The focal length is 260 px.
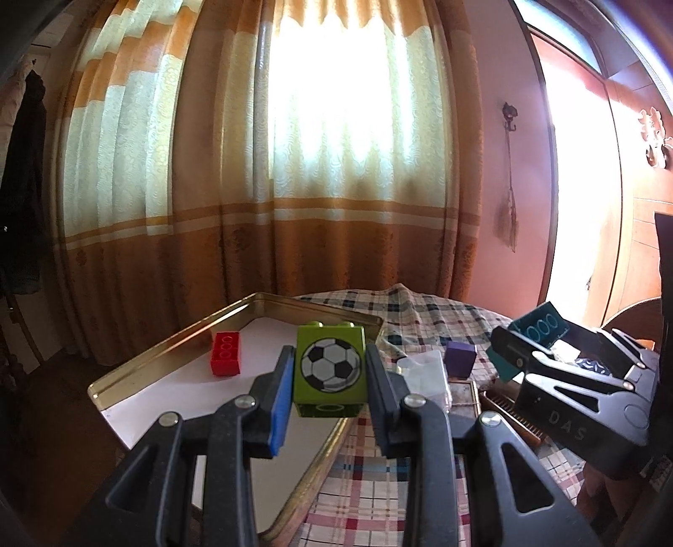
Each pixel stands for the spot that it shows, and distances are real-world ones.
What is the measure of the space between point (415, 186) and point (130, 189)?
1.02 m

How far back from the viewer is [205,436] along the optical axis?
0.209ft

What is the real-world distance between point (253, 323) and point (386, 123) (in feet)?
2.10

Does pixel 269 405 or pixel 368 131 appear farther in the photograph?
pixel 368 131

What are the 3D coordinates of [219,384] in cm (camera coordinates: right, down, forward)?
(-11.4, 10.0, 23.7)

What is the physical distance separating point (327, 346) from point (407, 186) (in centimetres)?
74.0

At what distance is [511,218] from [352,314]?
81.5cm

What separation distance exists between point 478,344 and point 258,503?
34.4 cm

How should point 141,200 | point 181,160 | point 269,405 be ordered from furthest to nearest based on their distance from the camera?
point 141,200 → point 181,160 → point 269,405

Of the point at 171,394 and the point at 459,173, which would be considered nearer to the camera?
the point at 171,394

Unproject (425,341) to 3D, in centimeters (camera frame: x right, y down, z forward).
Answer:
(14.1, 7.9, 35.1)

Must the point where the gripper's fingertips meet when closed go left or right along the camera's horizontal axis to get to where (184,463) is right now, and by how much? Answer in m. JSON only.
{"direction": "left", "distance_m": 0.043}

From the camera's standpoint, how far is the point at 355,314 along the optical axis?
0.33 metres

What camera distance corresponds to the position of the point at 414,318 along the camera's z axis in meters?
0.41

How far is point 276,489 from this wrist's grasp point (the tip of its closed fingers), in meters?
0.11

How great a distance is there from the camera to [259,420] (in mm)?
71

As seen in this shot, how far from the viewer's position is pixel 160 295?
78.7 centimetres

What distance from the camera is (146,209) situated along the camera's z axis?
0.71m

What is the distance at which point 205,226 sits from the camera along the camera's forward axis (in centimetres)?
68.5

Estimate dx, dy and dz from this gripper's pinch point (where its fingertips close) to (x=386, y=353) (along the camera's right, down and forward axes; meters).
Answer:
(0.076, 0.051, 0.193)

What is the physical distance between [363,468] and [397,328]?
0.821ft

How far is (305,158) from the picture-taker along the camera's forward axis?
0.68m

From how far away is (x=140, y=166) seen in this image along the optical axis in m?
0.69

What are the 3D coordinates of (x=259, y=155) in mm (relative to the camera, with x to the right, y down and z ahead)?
(-200, -382, 652)

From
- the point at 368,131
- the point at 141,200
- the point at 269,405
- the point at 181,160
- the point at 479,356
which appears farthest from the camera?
the point at 141,200

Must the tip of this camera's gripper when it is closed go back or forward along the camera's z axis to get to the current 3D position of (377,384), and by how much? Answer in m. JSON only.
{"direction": "back", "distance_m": 0.043}
